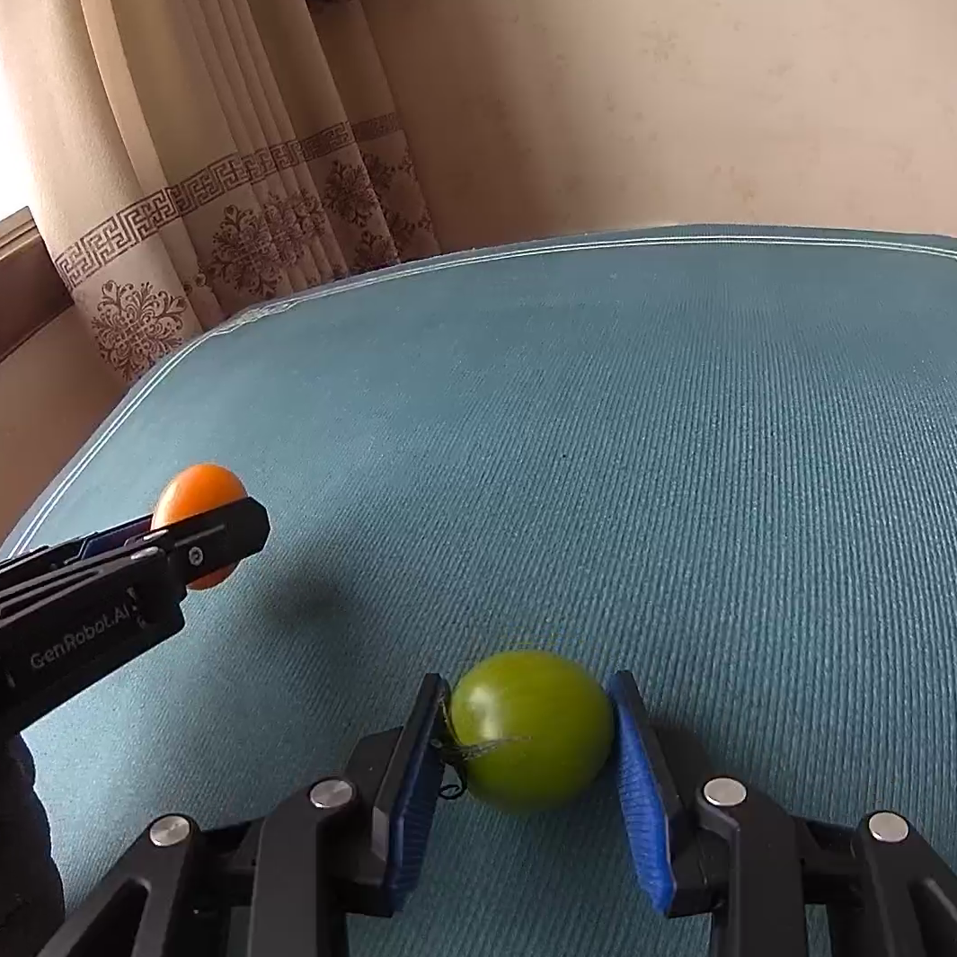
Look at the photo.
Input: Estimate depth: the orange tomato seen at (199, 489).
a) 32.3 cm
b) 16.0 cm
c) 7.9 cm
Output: b
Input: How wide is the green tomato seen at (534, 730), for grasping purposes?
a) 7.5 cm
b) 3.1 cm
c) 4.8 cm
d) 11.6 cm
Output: b
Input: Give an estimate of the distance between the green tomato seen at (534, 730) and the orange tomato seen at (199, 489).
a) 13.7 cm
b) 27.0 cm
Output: a
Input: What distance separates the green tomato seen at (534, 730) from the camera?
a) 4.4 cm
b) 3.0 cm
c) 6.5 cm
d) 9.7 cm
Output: d
